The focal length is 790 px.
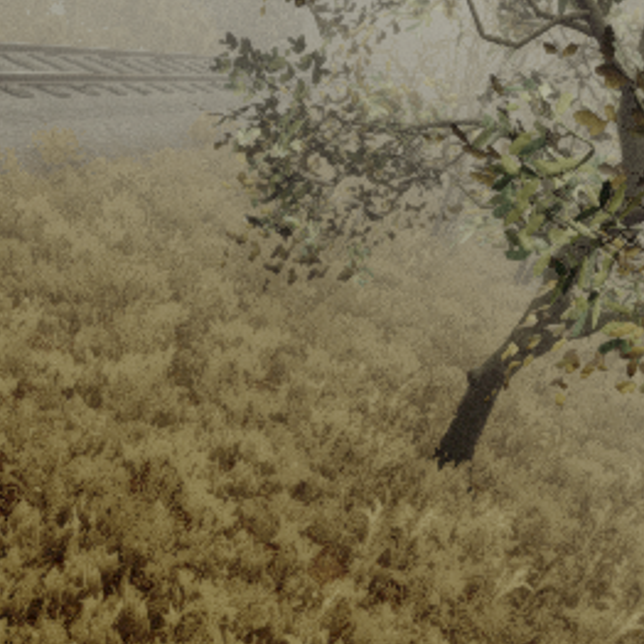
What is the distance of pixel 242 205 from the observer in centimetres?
1422

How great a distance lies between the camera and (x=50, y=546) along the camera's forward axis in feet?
17.4

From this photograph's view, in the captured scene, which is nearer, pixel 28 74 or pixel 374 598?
pixel 374 598

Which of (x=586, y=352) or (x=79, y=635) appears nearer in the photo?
(x=79, y=635)

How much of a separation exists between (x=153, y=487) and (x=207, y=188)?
8.49 metres

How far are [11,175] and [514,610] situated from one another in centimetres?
830

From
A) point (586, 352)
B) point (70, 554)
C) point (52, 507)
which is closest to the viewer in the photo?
point (70, 554)

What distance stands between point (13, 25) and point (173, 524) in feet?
61.6

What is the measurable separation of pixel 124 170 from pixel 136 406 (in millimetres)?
6270

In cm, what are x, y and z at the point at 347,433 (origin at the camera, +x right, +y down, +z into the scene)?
(25, 112, 754)

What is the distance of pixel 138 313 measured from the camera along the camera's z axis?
8.88 metres

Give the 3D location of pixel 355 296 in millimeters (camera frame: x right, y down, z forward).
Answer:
(454, -246, 11509)

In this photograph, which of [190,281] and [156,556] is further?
[190,281]

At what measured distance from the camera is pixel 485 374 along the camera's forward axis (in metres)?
7.86

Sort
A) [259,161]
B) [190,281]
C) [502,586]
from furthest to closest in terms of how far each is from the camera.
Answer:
[190,281], [259,161], [502,586]

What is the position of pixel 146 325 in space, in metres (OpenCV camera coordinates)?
(-1.88, 0.11, 8.52)

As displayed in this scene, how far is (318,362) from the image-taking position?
9081 mm

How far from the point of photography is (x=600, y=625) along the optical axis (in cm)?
619

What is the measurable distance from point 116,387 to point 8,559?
105 inches

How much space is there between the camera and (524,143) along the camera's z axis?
4373mm

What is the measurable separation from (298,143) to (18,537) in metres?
5.45

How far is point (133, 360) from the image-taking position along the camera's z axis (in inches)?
292

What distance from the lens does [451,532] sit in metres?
7.05
